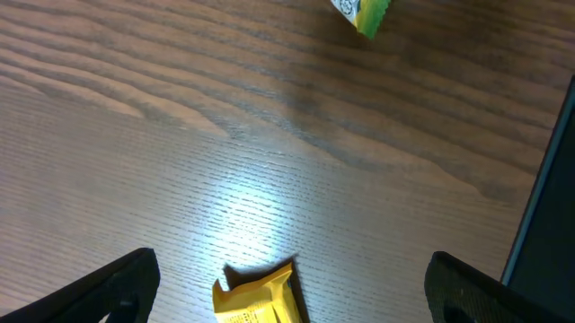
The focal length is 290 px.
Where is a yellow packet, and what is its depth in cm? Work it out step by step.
Position in the image: (258, 301)
Opposite edges: (214, 306), (292, 293)
Size in pixels = √((292 - 214)² + (306 - 293)²) = 79 px
Physical size ≈ 5.2 cm
Depth = focal length · physical size / size in pixels = 290 · 5.2 / 79 = 19.1 cm
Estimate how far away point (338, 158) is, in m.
0.18
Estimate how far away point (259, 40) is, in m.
0.18
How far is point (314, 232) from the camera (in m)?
0.20
